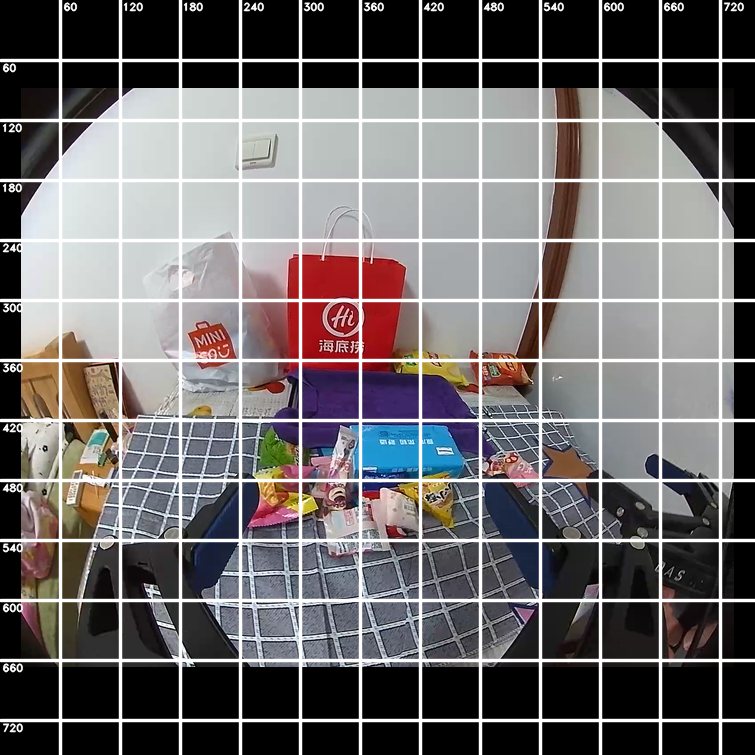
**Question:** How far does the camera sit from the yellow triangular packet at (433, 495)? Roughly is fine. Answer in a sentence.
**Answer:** It's 32 centimetres away.

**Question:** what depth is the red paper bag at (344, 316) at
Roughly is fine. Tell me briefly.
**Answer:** 54 centimetres or so.

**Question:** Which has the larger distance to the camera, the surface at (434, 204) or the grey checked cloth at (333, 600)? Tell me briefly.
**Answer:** Looks like the surface at (434, 204).

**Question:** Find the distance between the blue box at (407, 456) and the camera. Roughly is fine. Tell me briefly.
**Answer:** 36 centimetres.

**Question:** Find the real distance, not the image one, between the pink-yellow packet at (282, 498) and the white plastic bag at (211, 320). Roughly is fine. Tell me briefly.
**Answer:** Just about 36 centimetres.

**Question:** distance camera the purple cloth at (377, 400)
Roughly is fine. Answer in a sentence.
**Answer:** I'd estimate 57 centimetres.

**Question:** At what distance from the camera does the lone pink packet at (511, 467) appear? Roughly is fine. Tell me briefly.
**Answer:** 37 centimetres from the camera.

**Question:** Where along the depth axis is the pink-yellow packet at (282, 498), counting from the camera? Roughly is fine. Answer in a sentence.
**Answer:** The pink-yellow packet at (282, 498) sits about 28 centimetres away.

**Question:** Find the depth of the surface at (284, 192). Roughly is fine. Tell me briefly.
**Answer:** Estimated at 44 centimetres.

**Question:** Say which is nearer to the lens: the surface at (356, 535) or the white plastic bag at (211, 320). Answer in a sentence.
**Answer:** I'd say the surface at (356, 535).

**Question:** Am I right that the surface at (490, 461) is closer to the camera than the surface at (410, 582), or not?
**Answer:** no

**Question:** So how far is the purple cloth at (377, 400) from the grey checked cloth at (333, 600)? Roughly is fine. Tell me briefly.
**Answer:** Around 40 centimetres.

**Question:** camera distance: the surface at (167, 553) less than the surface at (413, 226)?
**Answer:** yes

